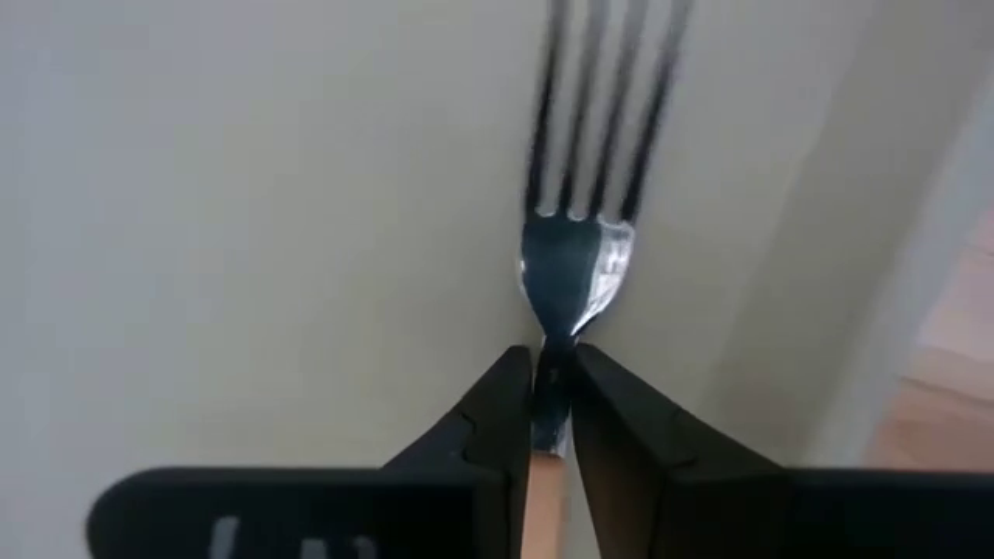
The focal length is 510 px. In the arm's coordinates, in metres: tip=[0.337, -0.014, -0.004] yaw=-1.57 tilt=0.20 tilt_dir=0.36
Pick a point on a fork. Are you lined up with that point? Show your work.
Fork: at (575, 261)
Going straight down, the gripper lands at: (548, 370)
Error right in the image ≈ 0.005 m
Error up in the image ≈ 0.024 m
Image right, in the arm's axes = (cos(yaw), sin(yaw)) = (cos(-1.57), sin(-1.57)) = (0.001, -1.000)
Image up, in the arm's axes = (-sin(yaw), cos(yaw)) = (1.000, 0.001)
Move = error right × image right + error up × image up = 0.005 × (0.001, -1.000) + 0.024 × (1.000, 0.001) = (0.024, -0.005) m
Target = tip + move = (0.337, -0.014) + (0.024, -0.005) = (0.361, -0.019) m
Distance to move = √(0.024² + (-0.005)²) = 0.025 m
Lined up (within 0.02 m)? 0.025 ≥ 0.02, so no
